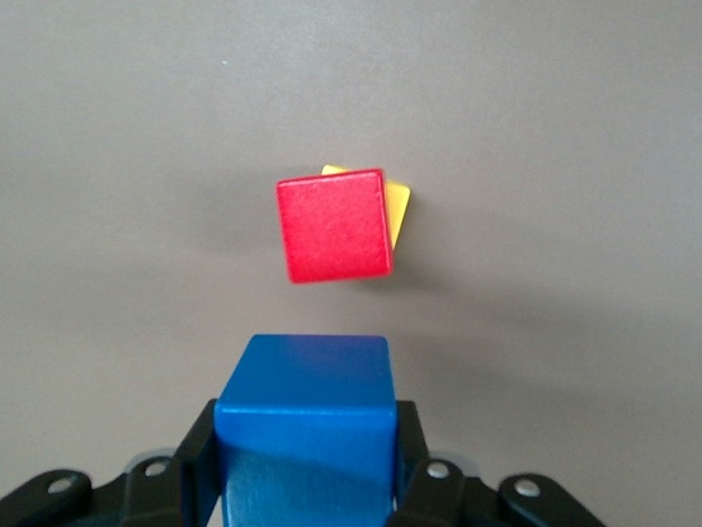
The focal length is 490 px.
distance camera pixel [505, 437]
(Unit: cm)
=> 34.5 centimetres.
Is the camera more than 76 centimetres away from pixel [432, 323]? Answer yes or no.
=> No.
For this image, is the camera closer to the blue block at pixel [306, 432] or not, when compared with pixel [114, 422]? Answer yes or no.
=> Yes.
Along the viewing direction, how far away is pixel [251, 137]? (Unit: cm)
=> 31.8 centimetres.
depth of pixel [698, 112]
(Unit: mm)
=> 292 millimetres.
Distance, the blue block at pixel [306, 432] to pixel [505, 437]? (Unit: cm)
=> 25.4 centimetres.
